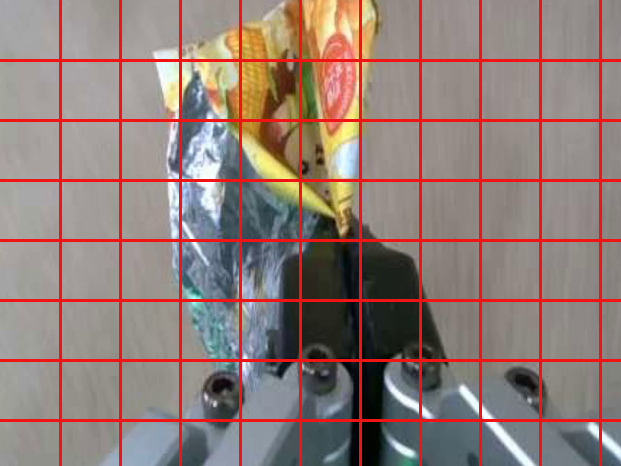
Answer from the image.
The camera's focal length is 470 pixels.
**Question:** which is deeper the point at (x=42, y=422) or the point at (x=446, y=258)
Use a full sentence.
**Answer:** Comparing the point at (x=42, y=422) with the point at (x=446, y=258), the object at greater depth is the point at (x=42, y=422).

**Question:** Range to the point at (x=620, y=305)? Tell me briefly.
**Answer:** The point at (x=620, y=305) is at a depth of 265 mm.

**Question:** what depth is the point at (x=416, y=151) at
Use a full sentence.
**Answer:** Measured from the camera, the point at (x=416, y=151) is 345 mm away.

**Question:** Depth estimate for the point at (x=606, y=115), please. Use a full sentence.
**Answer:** From where the picture was taken, the point at (x=606, y=115) is about 311 mm away.

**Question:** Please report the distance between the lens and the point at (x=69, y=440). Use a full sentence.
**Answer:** Measured from the camera, the point at (x=69, y=440) is 340 mm away.

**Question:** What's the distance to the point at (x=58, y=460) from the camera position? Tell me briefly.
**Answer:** The point at (x=58, y=460) sits 336 mm from the camera.

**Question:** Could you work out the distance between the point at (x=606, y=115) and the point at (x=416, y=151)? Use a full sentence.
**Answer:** The estimated distance from the point at (x=416, y=151) to the point at (x=606, y=115) is 122 mm.

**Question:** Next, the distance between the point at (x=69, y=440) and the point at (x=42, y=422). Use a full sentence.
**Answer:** The Euclidean distance from the point at (x=69, y=440) to the point at (x=42, y=422) measures 32 mm.

